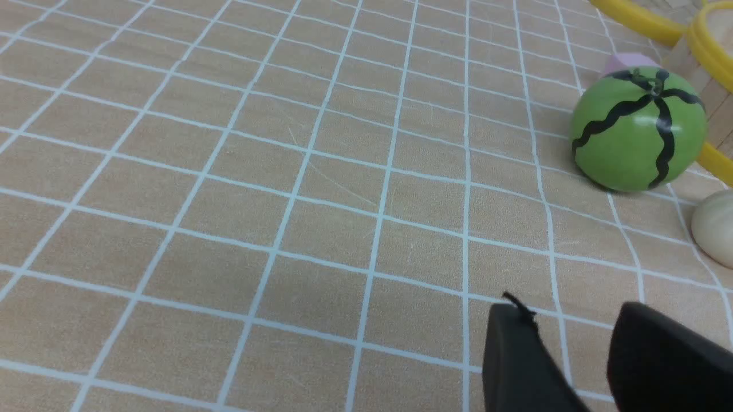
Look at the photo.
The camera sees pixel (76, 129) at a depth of 10.7 inches.
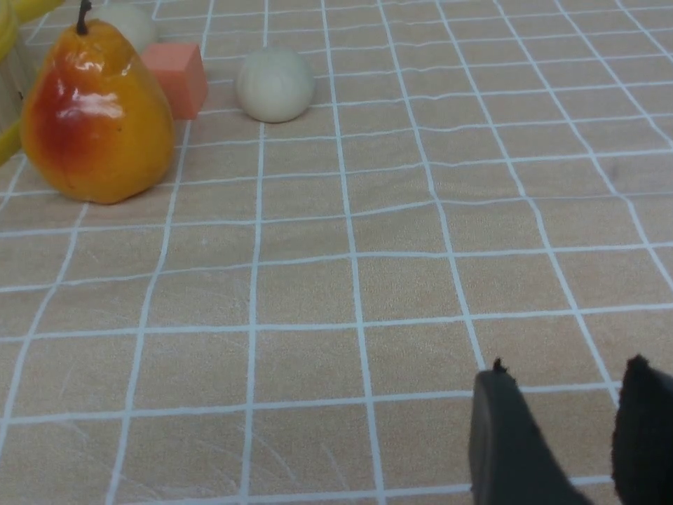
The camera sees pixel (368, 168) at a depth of 14.8 inches.
